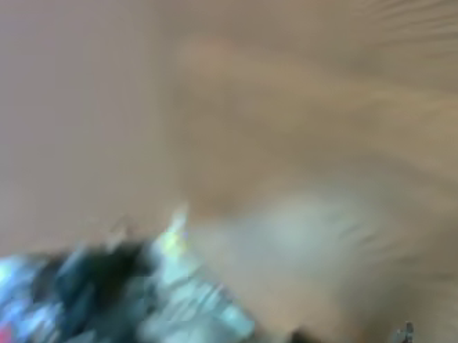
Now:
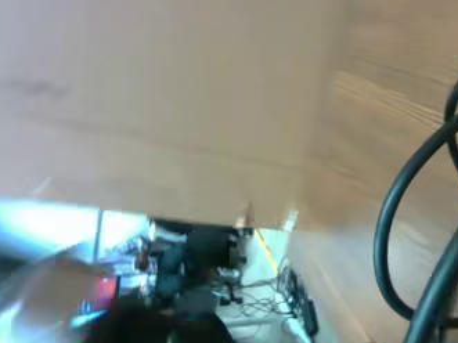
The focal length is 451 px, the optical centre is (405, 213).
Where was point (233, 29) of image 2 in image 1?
[23, 14]
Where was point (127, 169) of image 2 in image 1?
out of view
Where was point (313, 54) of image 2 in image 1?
[143, 26]
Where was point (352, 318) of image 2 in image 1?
[275, 309]
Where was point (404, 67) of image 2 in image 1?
[251, 20]
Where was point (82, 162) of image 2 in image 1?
out of view
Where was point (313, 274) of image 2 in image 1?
[222, 273]
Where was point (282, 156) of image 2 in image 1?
[146, 153]
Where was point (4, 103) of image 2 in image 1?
out of view
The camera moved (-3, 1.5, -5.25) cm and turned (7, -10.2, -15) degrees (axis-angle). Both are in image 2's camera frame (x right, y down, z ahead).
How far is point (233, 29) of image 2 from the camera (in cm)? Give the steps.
In image 1: (23, 14)
Lens distortion: too large to triangulate
Depth by eye ≈ 79.8 cm
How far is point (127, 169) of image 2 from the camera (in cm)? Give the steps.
In image 1: out of view, so can't triangulate
Depth by eye ≈ 79.8 cm
